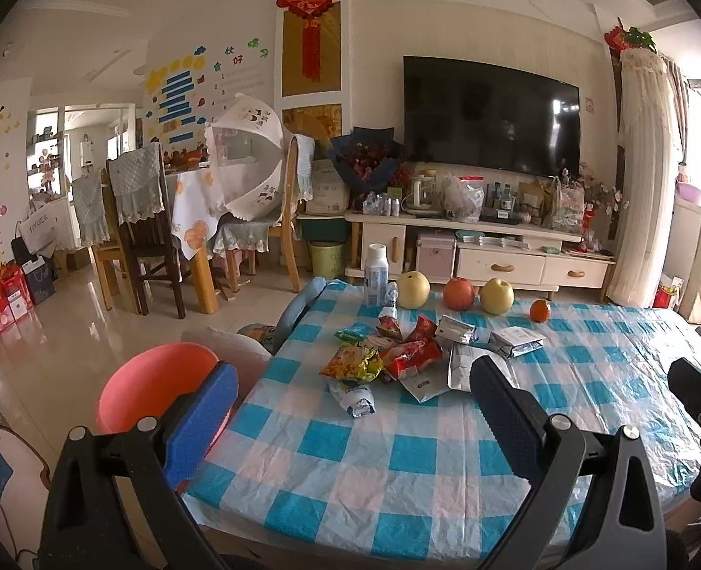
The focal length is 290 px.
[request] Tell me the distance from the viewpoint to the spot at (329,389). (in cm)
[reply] 41 centimetres
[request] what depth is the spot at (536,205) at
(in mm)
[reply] 1471 millimetres
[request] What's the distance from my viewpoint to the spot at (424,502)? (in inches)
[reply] 9 inches
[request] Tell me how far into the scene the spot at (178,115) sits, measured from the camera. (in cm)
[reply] 181 centimetres
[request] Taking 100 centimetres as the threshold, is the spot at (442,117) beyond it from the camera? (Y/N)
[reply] Y
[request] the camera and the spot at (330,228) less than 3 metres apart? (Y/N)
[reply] Y
